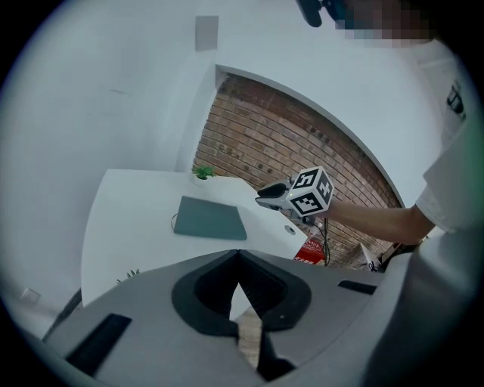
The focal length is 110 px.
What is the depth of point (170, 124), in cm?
59.5
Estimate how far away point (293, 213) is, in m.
0.279
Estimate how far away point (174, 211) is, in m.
0.329
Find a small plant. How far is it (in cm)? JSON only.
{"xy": [202, 172], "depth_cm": 48.3}
